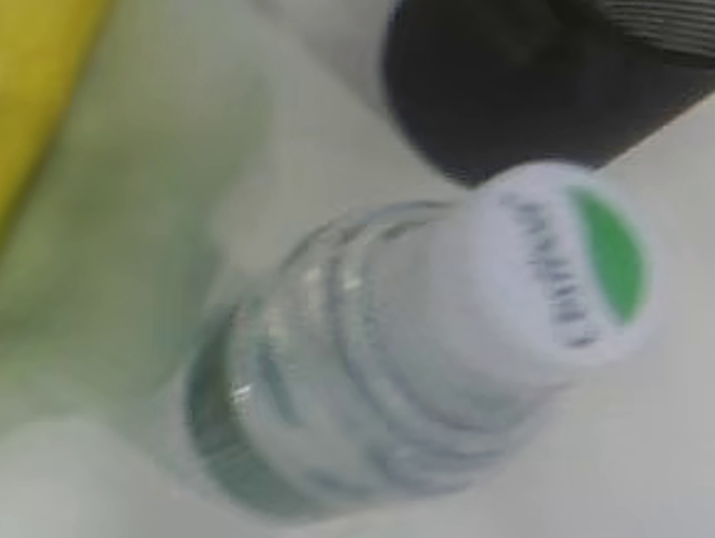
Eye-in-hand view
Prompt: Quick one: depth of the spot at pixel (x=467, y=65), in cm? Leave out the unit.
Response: 31.1

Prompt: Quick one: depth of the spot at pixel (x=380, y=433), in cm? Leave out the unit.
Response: 19.9

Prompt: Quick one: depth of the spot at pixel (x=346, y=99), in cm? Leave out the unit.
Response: 36.7

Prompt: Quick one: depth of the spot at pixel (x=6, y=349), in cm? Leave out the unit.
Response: 31.5

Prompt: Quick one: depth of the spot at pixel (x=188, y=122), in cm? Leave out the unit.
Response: 35.0

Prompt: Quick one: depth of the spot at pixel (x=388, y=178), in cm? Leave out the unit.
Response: 36.4

